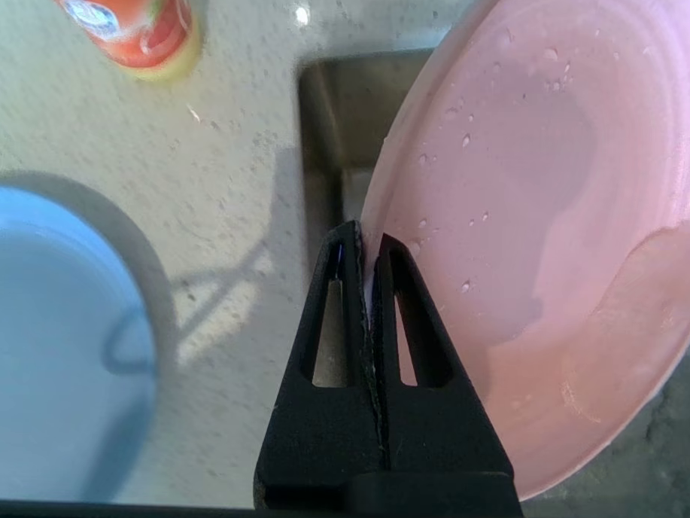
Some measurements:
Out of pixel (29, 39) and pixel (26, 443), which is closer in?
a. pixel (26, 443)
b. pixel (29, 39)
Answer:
a.
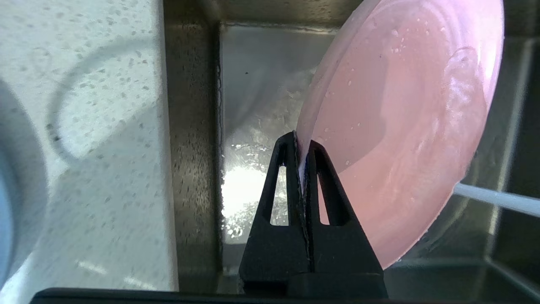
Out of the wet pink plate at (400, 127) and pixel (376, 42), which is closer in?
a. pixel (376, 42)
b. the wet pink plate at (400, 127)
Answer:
a.
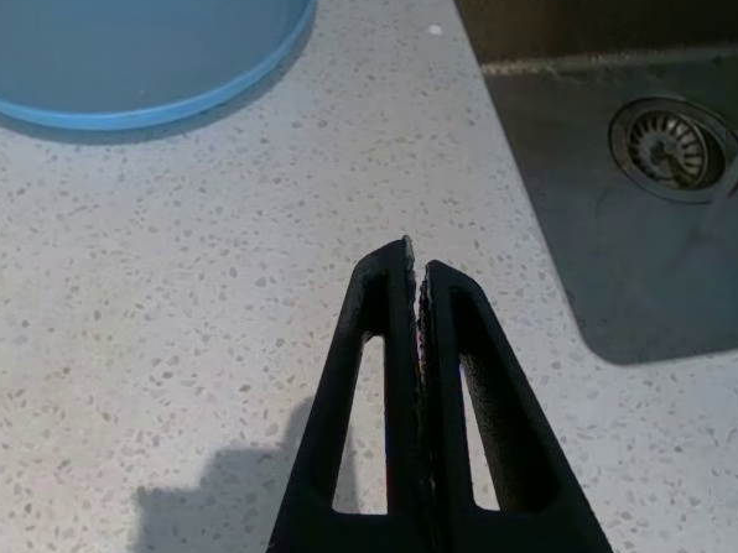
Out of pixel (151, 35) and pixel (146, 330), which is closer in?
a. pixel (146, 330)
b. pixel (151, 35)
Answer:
a.
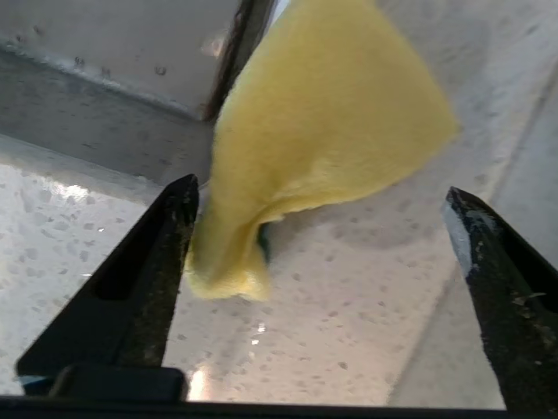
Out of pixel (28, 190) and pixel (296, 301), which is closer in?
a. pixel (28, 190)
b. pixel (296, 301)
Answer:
a.
